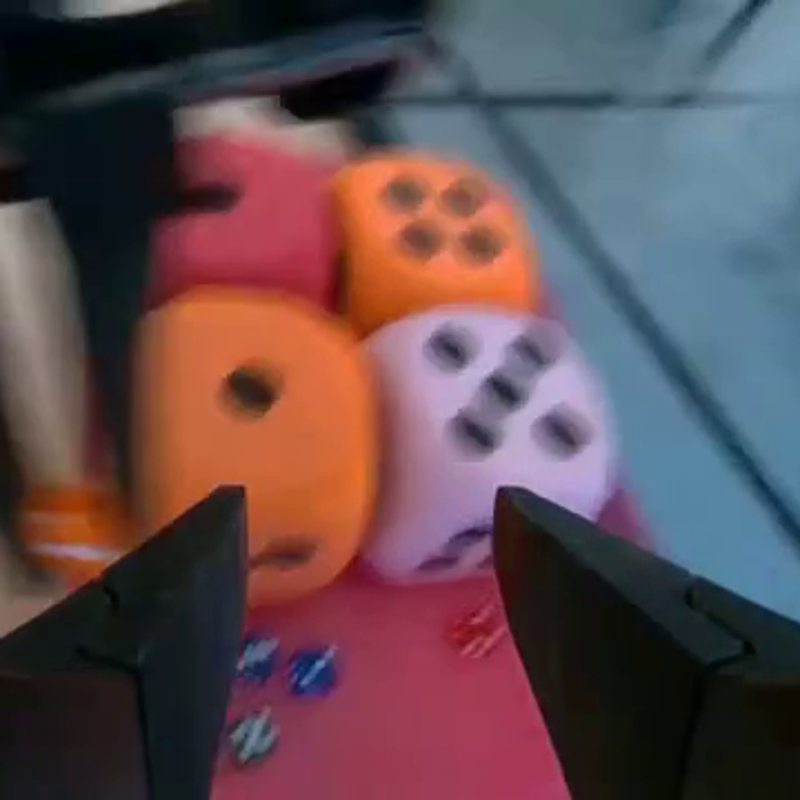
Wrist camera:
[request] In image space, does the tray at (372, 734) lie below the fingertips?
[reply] Yes.
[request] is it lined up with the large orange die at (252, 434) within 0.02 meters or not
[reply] No.
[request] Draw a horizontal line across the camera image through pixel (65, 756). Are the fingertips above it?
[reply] Yes.
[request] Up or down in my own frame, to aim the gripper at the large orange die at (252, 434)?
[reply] down
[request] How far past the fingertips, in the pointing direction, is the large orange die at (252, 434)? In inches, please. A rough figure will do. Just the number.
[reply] 4
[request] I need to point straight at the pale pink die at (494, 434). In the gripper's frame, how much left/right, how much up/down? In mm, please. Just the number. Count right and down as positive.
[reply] 48, 36
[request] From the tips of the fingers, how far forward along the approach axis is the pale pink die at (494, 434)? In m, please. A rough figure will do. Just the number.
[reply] 0.12
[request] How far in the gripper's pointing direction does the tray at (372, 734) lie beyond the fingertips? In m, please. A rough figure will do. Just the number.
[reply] 0.10
